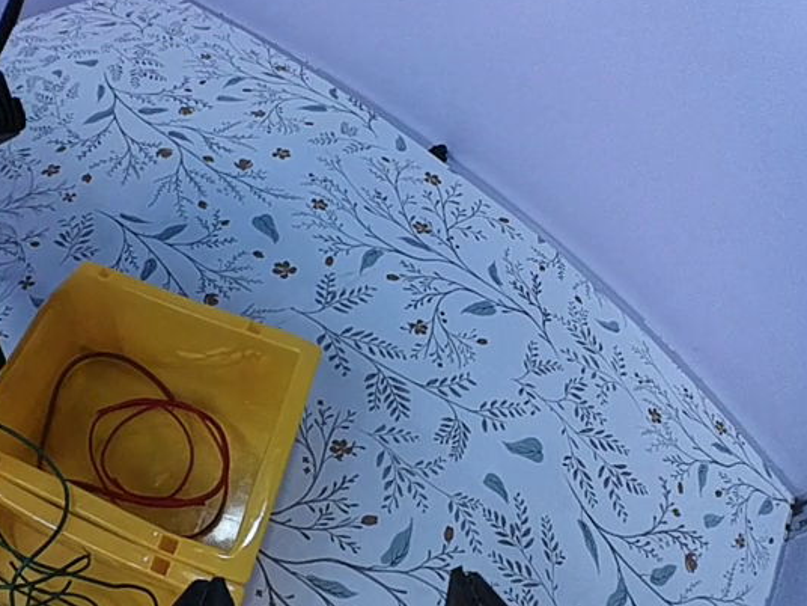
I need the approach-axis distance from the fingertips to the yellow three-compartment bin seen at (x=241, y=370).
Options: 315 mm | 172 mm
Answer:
172 mm
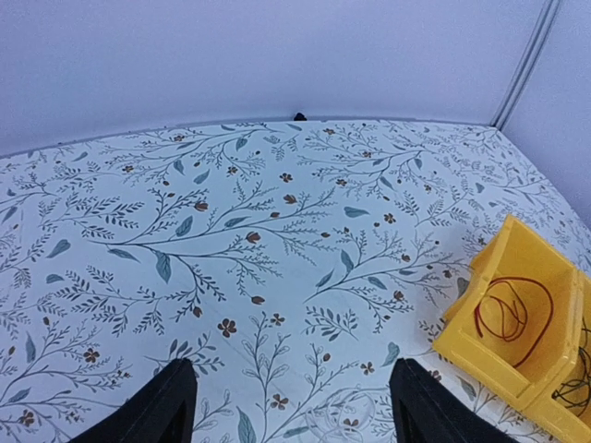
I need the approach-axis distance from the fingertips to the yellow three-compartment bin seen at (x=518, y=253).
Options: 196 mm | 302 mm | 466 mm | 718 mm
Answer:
196 mm
